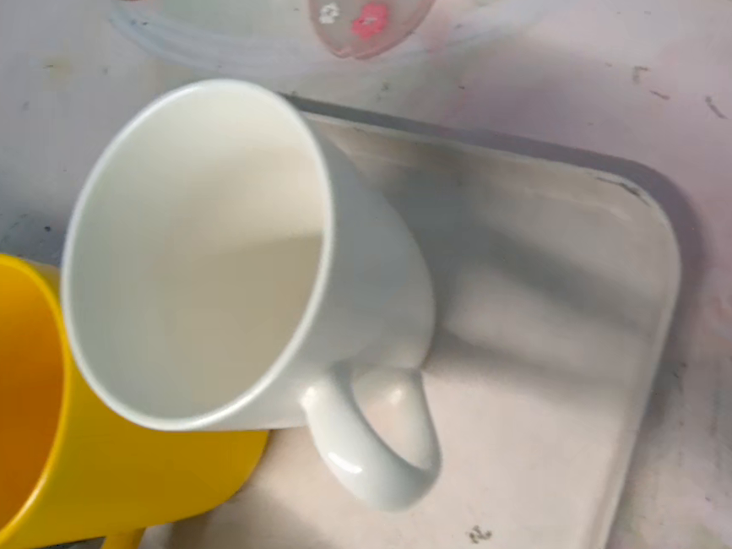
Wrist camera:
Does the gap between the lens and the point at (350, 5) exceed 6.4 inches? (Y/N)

Y

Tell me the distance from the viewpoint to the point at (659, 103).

around 8.1 inches

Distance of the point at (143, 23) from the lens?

around 13.8 inches

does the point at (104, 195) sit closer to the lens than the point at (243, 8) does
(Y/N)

Y

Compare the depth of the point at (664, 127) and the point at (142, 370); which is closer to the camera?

the point at (142, 370)

